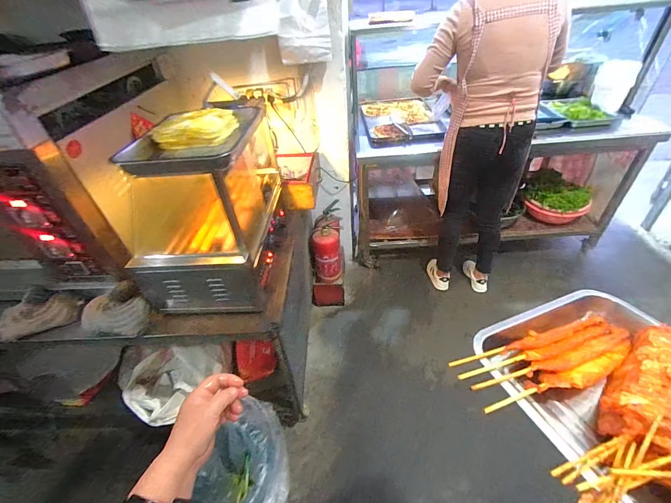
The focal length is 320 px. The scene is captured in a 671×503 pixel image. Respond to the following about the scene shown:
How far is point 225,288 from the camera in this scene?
95.0cm

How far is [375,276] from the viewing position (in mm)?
2088

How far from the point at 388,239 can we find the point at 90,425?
5.839 feet

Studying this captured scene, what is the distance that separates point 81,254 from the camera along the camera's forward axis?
973 mm

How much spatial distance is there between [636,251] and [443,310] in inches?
54.36

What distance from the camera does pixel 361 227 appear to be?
193.6 centimetres

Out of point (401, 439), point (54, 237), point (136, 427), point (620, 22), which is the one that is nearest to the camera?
point (54, 237)

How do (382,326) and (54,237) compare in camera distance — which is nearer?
(54,237)

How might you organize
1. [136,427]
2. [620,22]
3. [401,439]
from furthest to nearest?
1. [620,22]
2. [136,427]
3. [401,439]

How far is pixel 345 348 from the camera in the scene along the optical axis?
1.692 m

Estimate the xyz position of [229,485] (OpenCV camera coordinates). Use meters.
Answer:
(-0.369, 0.813, 1.108)

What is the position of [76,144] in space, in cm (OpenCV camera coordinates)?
(-72.5, -29.9, 89.4)

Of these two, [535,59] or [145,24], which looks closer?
[145,24]

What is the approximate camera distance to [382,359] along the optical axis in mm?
1609

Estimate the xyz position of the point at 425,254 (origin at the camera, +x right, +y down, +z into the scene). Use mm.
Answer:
(557, 18, 1979)

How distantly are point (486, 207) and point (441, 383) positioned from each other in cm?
93.7

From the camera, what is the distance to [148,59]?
1272mm

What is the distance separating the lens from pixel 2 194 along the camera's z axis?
784 millimetres

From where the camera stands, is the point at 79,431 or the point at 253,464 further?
the point at 79,431

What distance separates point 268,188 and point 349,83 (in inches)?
33.01

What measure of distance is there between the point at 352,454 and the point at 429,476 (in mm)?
307

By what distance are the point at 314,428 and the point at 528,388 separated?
123.1 cm

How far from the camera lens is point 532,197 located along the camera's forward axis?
6.258 ft
